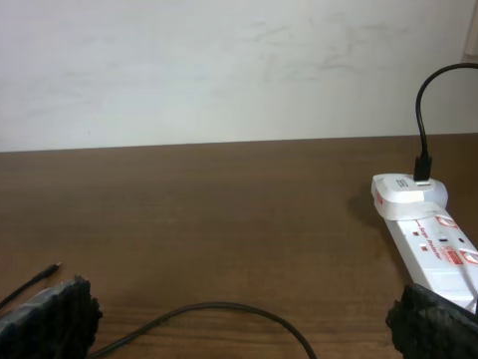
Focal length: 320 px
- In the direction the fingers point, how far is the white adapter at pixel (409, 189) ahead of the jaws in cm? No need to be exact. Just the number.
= 24
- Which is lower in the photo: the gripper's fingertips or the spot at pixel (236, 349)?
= the spot at pixel (236, 349)
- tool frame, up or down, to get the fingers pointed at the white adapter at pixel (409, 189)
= down
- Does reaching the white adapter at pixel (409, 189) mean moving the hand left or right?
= right
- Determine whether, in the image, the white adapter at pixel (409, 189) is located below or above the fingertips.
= above
